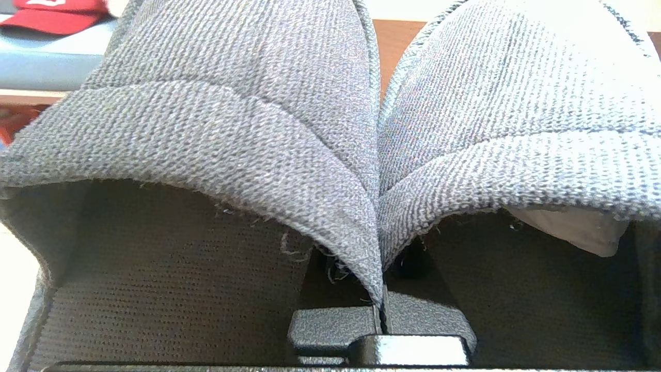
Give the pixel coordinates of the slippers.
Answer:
(289, 128)

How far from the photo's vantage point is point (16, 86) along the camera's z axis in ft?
2.24

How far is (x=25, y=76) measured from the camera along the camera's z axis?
67.7 centimetres

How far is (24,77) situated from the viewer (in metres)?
0.68
